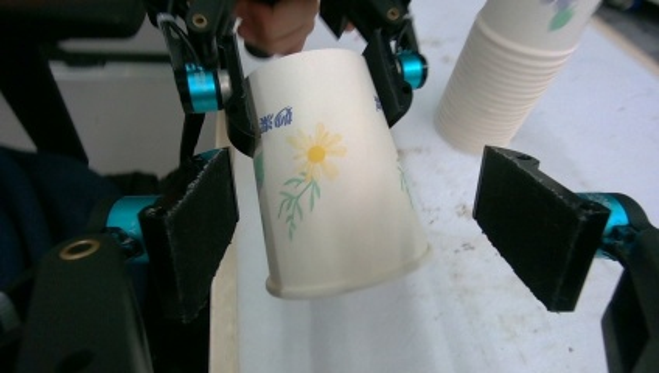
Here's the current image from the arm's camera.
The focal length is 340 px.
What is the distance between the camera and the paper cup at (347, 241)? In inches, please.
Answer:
4.4 in.
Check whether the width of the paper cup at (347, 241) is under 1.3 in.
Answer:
No.
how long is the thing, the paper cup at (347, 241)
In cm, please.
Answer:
8.4 cm.
